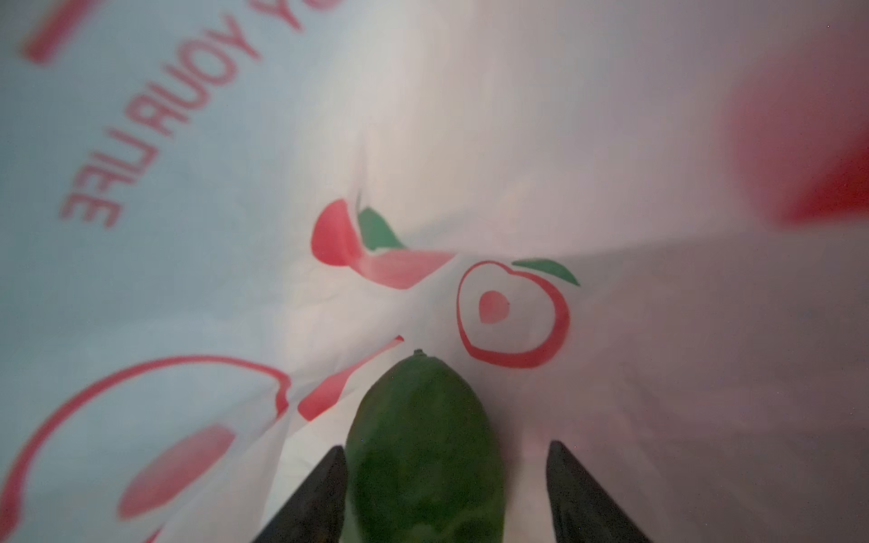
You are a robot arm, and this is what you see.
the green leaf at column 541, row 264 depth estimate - 5 inches.
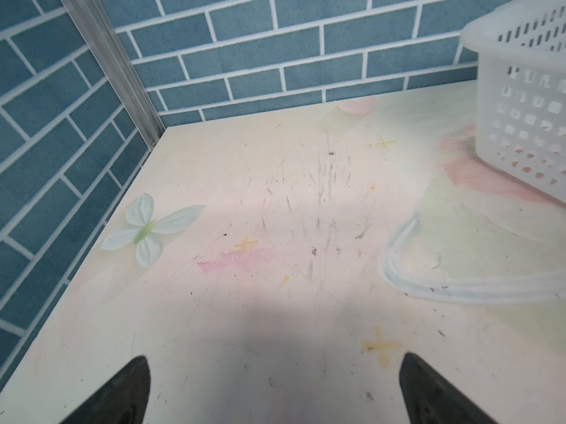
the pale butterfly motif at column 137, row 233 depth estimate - 11 inches.
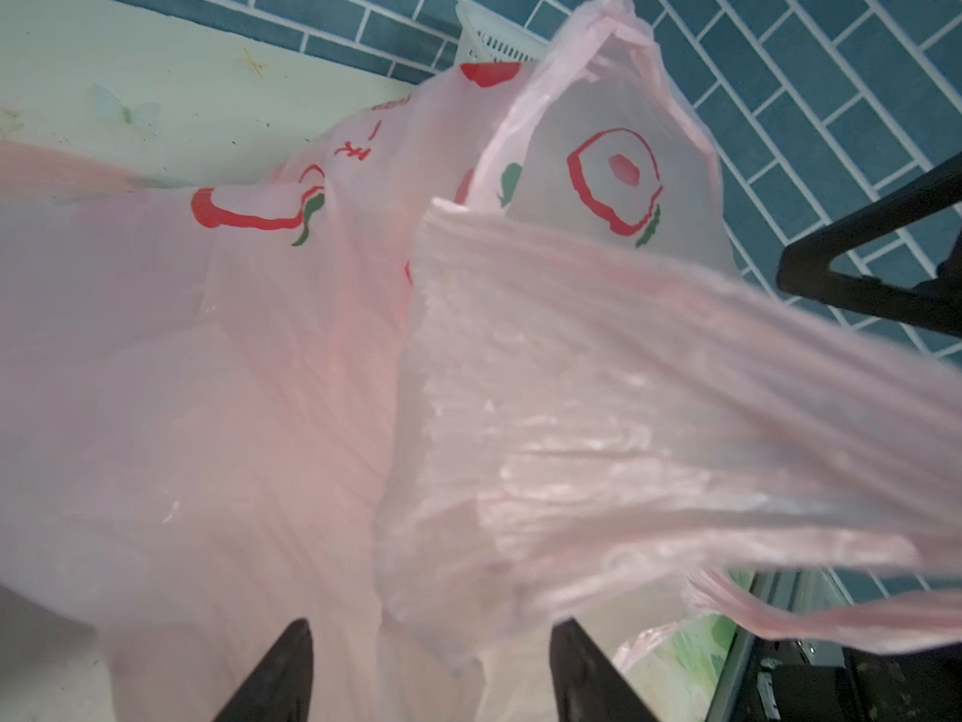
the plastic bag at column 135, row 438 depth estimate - 8 inches.
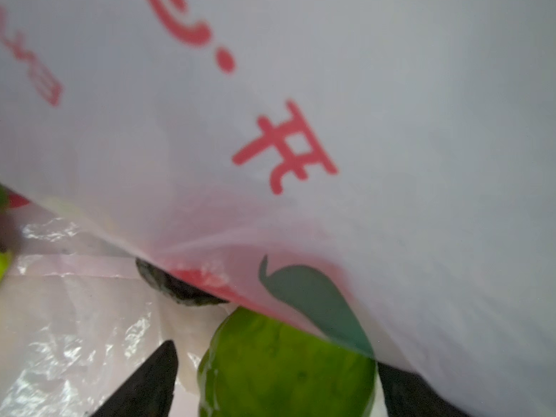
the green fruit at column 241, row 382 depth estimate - 3 inches.
